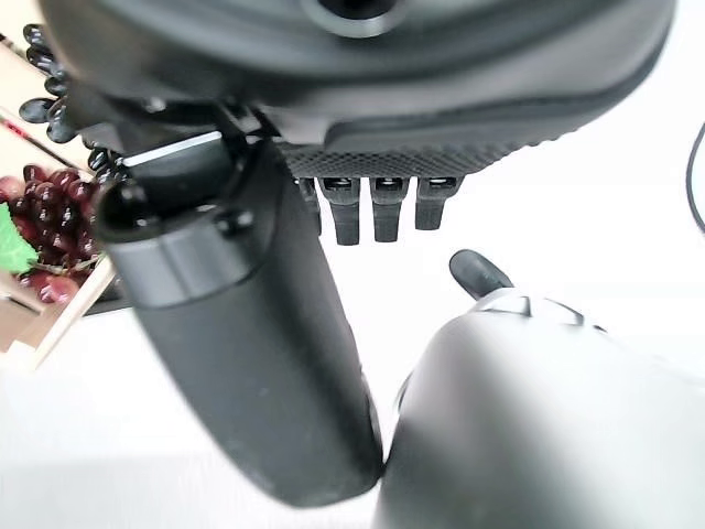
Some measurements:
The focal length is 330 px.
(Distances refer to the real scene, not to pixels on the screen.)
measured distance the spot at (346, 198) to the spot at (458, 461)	99mm
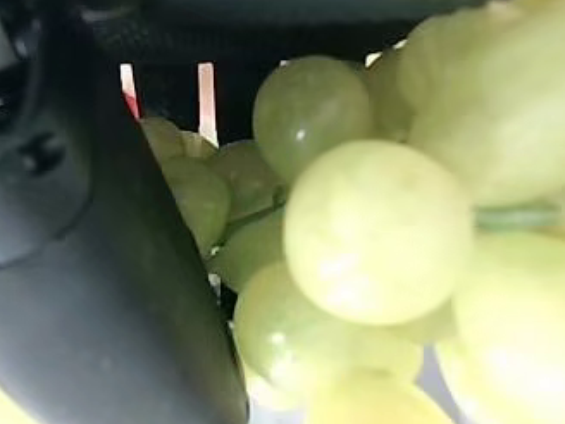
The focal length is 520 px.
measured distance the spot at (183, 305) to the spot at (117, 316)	12mm
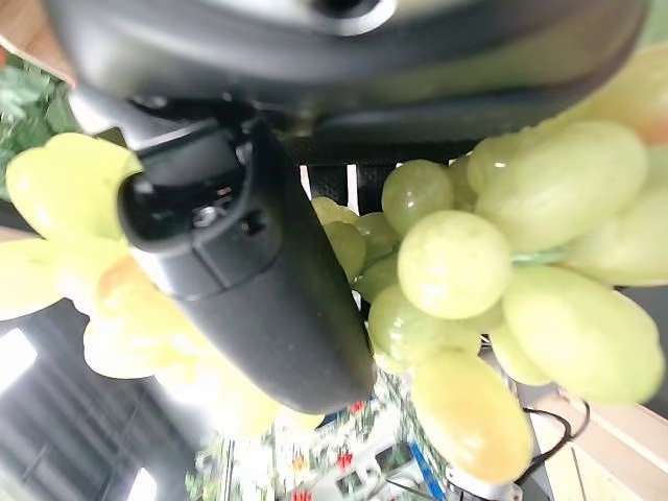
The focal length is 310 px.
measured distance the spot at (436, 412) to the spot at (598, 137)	73mm
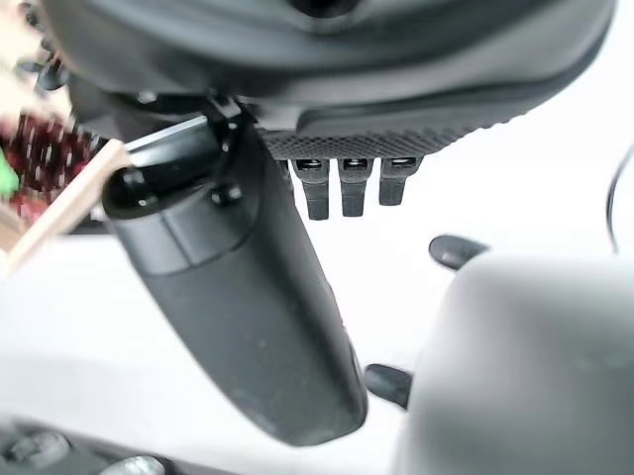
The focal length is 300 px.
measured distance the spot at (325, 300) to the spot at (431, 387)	61mm
